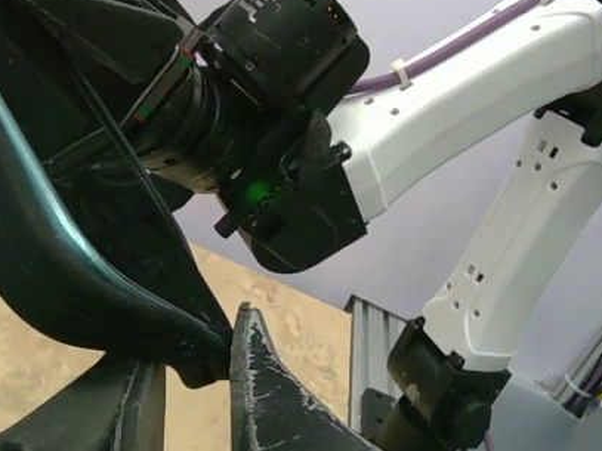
(1) How far does the camera sit from the spot at (x=403, y=104)?
Solution: 35.6 centimetres.
(2) How far away does the spot at (x=255, y=389) sit from the point where this was shot?
Solution: 9.6 centimetres.
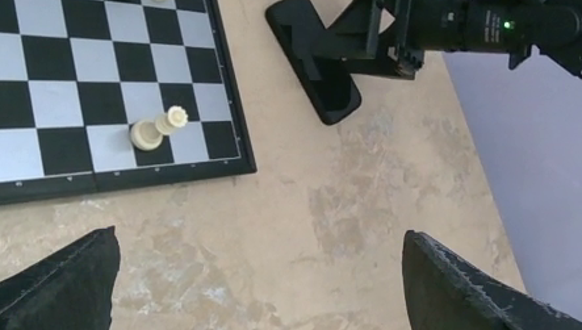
(3) How far does the camera sit from the spot at (x=530, y=133)?
Solution: 82.6 centimetres.
(4) How far away does the spot at (x=457, y=92) sit from the point where this was shot?
Solution: 88.6 centimetres.
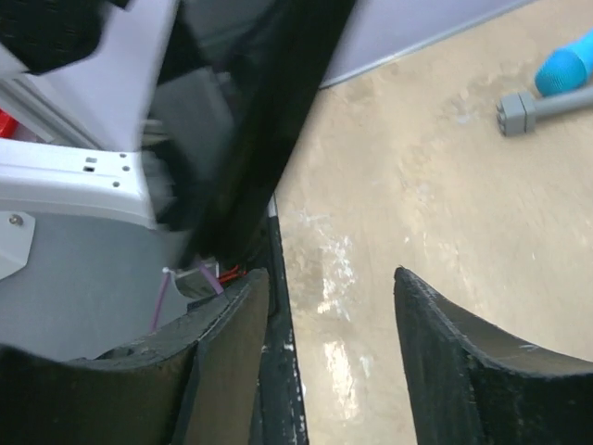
(5) How far does the camera sit from the spot at (x=406, y=206)?
Solution: 44.5 centimetres.
(6) How far away does the spot at (x=473, y=251) sit from the point where this was shot?
Solution: 38.5 centimetres.
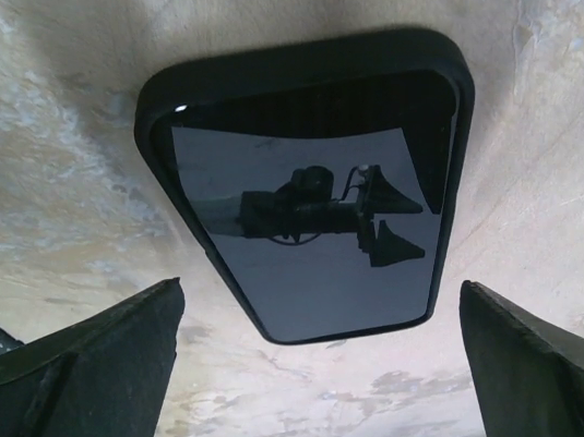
(7) How far does the camera sit from the spot at (x=486, y=87)?
Solution: 11.2 centimetres.
(8) How far away does the spot at (x=504, y=72) sit from the point where this was shot?
Solution: 10.8 centimetres.
